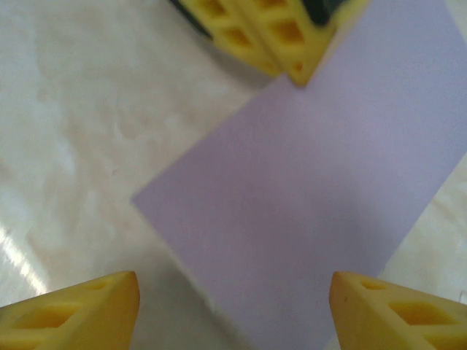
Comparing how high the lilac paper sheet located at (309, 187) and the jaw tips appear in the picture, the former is higher.
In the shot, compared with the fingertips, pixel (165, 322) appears lower.
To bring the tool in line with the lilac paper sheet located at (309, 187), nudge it right.
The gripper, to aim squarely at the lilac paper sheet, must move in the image up.
